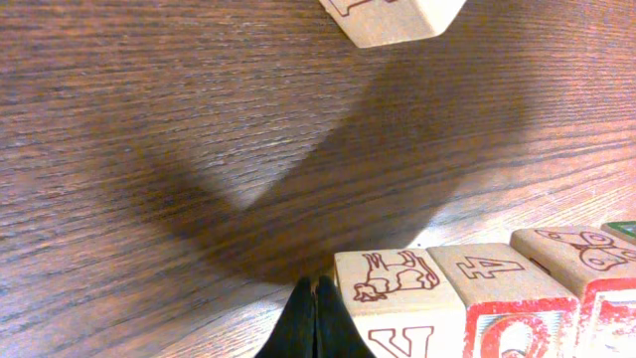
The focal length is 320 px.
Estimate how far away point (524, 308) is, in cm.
8.0
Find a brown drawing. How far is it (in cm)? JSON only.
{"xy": [409, 274], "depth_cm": 9.3}
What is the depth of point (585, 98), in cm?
17.3
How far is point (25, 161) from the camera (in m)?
0.063
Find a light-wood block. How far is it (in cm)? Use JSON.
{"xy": [402, 302], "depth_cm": 8.1}
